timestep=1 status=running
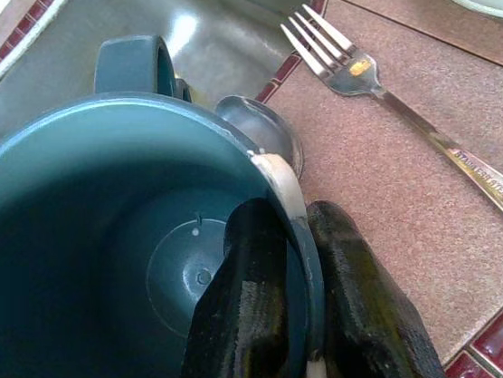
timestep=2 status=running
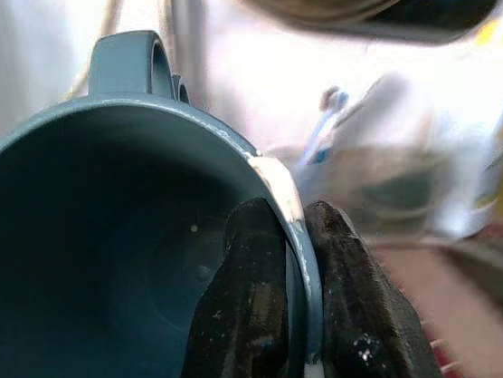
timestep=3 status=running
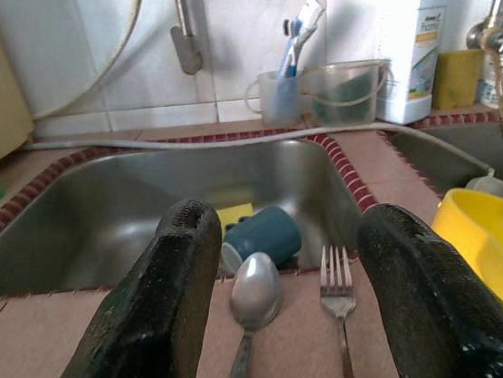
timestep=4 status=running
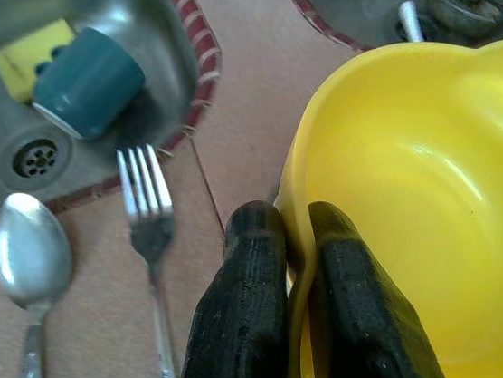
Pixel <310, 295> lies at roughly 7.4 centimetres from the camera.
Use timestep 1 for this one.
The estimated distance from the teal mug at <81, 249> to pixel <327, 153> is 11.5 centimetres.
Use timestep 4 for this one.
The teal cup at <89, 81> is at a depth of 36.4 centimetres.
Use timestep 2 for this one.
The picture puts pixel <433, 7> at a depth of 36.8 centimetres.
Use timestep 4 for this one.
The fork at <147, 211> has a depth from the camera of 19.1 centimetres.
